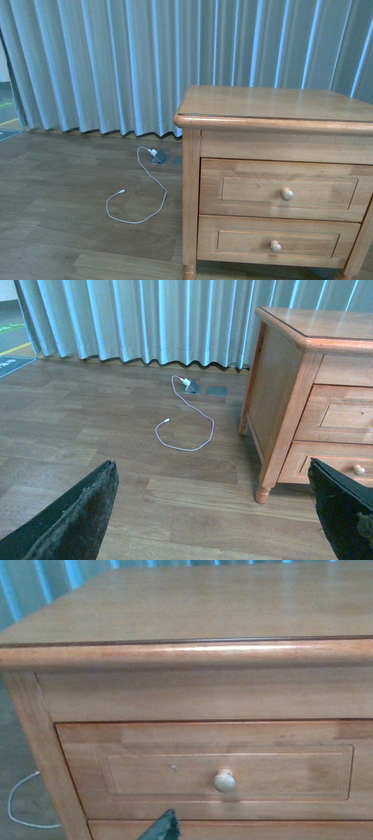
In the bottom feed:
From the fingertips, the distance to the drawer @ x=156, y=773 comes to 404 millimetres.
